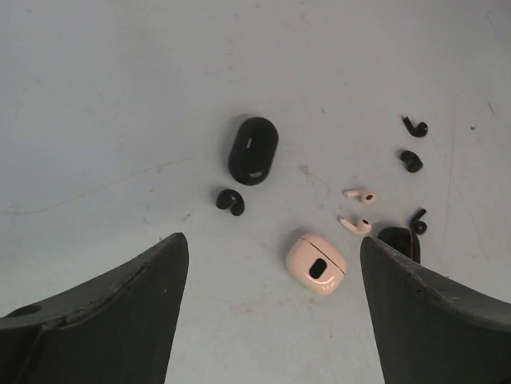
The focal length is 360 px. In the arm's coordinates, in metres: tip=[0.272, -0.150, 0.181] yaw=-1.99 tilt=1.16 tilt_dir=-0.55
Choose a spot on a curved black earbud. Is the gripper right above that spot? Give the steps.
Curved black earbud: pixel (419, 131)
Spot straight below the gripper: (216, 270)
Offset right in the image ≈ 0.221 m
Offset up in the image ≈ 0.158 m
Image right, in the arm's axes = (cos(yaw), sin(yaw)) = (cos(-1.99), sin(-1.99)) = (-0.407, -0.913)
Image up, in the arm's axes = (-sin(yaw), cos(yaw)) = (0.913, -0.407)
Move = offset right × image right + offset up × image up = 0.221 × (-0.407, -0.913) + 0.158 × (0.913, -0.407) = (0.054, -0.266) m
Target = tip + move = (0.272, -0.150) + (0.054, -0.266) = (0.326, -0.416) m
Distance to move = √(0.054² + (-0.266)²) = 0.271 m
Lined up (within 0.02 m)? 0.271 ≥ 0.02, so no
